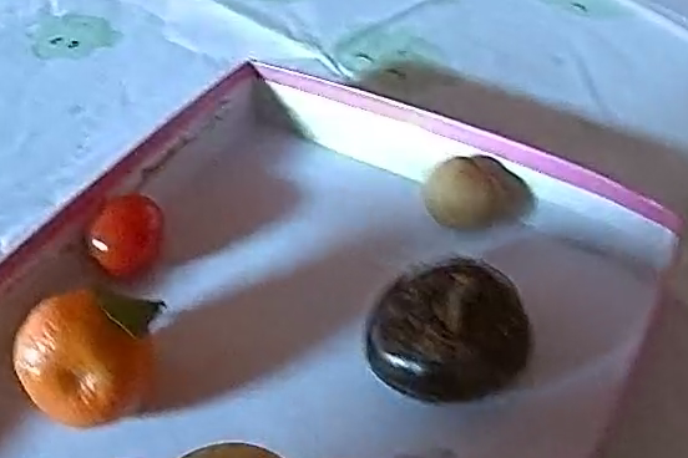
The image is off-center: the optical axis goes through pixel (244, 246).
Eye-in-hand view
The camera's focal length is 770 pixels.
How is the leaf positioned relative to the camera? Give its x, y, z in centimetres, where the axes are x right, y down, z forward.

-2.7, 1.0, 21.5

